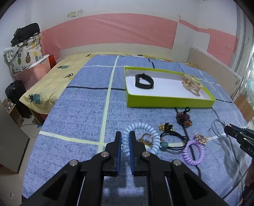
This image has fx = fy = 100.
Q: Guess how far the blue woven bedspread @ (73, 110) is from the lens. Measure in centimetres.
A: 19.9 centimetres
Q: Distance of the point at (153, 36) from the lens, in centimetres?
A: 116.5 centimetres
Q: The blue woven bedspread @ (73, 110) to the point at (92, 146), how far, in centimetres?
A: 9.8 centimetres
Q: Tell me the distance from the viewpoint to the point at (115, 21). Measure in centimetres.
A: 102.0 centimetres
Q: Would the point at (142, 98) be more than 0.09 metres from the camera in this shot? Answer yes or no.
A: Yes
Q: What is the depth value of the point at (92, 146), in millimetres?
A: 144 millimetres
